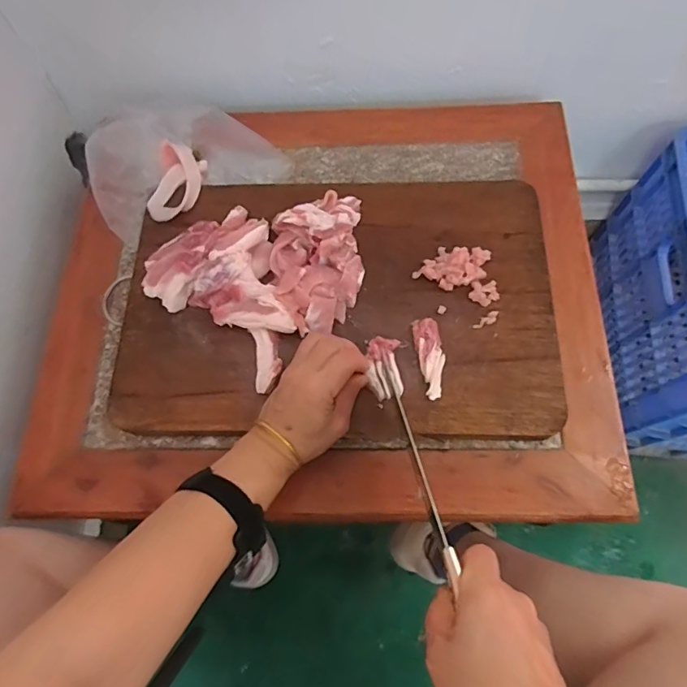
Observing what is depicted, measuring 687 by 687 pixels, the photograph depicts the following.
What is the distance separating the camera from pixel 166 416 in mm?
509

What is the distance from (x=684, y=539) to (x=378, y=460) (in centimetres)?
74.8

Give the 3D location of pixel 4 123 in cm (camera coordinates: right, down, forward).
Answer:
(-48.8, -31.8, 71.0)

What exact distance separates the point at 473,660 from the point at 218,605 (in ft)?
2.34

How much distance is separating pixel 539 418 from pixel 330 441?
20.5 centimetres

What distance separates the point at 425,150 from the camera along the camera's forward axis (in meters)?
0.64

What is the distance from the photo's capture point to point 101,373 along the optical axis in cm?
57.1

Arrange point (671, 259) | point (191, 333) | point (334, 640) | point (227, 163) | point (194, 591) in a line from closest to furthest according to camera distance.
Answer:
point (194, 591), point (191, 333), point (227, 163), point (671, 259), point (334, 640)

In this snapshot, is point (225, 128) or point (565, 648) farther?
point (225, 128)

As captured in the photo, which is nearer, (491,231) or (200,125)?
(491,231)

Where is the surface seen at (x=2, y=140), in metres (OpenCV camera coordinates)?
(-0.496, -0.295, 0.717)

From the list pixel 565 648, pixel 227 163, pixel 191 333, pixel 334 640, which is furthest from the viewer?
pixel 334 640

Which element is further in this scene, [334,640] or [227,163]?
[334,640]

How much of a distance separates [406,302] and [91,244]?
1.402 ft

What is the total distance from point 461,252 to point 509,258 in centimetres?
5.5

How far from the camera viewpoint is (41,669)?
0.24m

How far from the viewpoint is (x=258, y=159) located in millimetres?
645

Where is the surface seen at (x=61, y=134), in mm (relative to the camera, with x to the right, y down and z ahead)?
(-460, -341, 804)

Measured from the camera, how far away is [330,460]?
0.50 meters

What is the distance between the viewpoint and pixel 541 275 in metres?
0.53

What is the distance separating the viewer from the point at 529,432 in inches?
18.66

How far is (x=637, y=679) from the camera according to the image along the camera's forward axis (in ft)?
1.29
